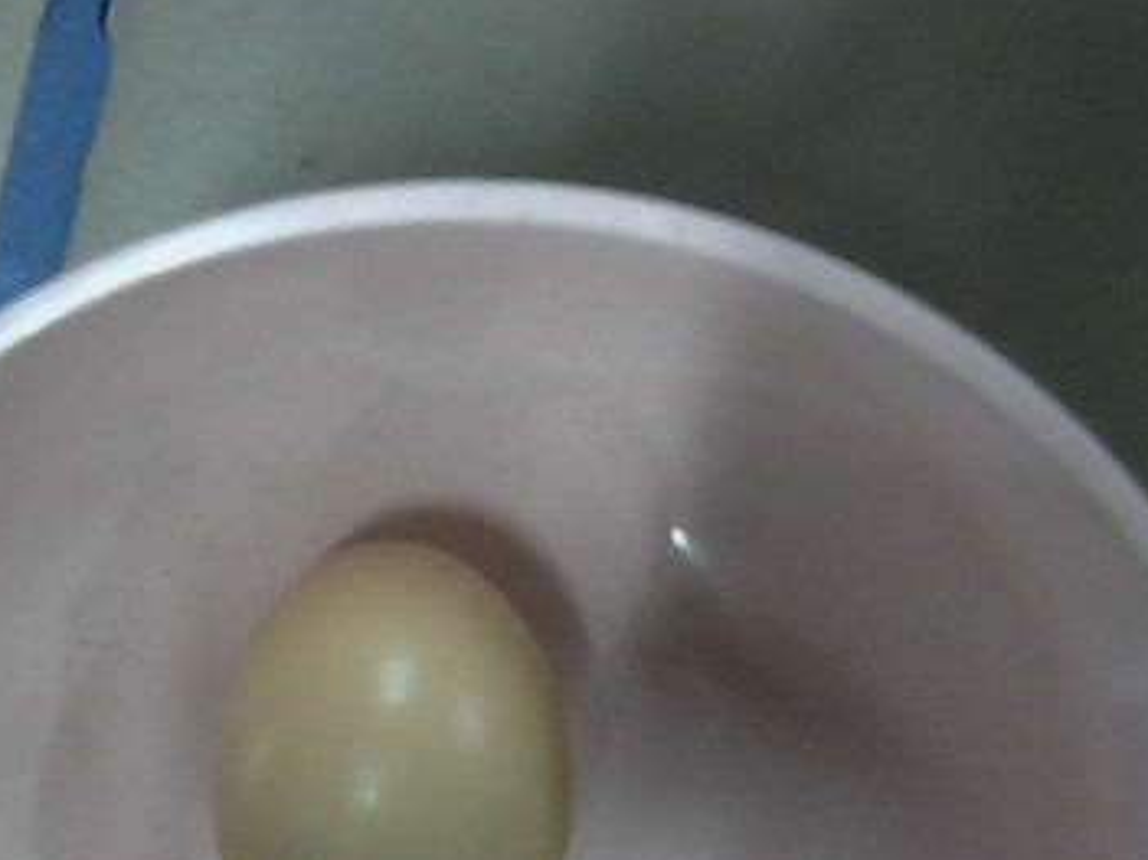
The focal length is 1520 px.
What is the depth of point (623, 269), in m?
0.130
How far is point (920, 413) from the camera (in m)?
0.135
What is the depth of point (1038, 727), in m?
0.156
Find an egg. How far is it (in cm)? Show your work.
Location: (394, 786)
Endpoints: (217, 784), (570, 784)
Size in pixels = 570 − 217 = 353 px
Physical size ≈ 4.1 cm
Distance = focal length × physical size ÷ size in pixels = 1520 × 4.1 ÷ 353 = 17.7 cm
